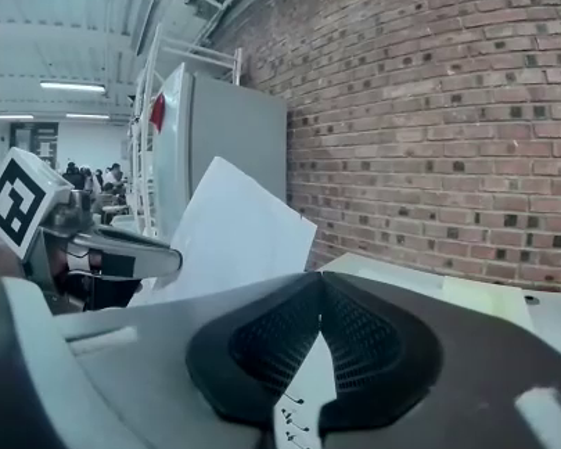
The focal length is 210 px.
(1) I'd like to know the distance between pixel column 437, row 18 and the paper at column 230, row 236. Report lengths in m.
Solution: The distance is about 0.960 m.
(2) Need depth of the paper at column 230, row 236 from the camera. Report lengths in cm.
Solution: 24.8 cm, roughly.
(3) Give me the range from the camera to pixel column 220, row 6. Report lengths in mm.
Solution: Roughly 1162 mm from the viewpoint.
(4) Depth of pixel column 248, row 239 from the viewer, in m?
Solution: Depth: 0.252 m.
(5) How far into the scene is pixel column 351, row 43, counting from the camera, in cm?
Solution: I'd estimate 67.1 cm.
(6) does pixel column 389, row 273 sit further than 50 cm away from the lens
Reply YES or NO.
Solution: YES
